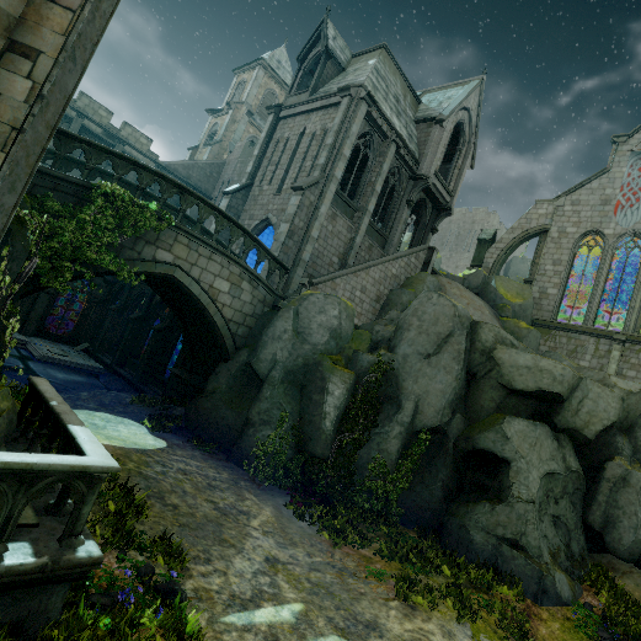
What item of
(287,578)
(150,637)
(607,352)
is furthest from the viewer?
(607,352)

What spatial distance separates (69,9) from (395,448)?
43.4 ft

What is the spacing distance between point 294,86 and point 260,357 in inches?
795

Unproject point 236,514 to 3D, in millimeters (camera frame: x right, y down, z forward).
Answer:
(-2041, 4818, 9919)

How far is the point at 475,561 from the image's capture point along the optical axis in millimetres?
10329

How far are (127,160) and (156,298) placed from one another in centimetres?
1228

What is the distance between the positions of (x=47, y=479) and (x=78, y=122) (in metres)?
31.8

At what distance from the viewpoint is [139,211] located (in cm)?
1172

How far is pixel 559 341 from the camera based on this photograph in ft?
80.8

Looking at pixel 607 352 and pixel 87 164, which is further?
pixel 607 352

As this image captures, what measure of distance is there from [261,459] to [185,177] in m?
28.7

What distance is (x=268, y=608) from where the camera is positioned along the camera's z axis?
6743 mm

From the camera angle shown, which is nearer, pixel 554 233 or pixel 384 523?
pixel 384 523

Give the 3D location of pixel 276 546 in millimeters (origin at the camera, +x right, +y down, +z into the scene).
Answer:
(-990, 5207, 9143)

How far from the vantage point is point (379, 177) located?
2284cm

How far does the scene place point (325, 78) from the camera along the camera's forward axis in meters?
24.7

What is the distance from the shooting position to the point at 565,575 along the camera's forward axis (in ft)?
33.0

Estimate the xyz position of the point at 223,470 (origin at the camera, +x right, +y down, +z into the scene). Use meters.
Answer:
(-3.07, 4.80, 12.84)

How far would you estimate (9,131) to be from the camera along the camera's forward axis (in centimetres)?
681

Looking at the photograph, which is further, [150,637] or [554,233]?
[554,233]

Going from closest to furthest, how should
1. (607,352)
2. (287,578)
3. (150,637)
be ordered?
(150,637), (287,578), (607,352)

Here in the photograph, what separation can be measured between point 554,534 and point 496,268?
857 inches

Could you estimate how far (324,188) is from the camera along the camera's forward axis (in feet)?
66.0
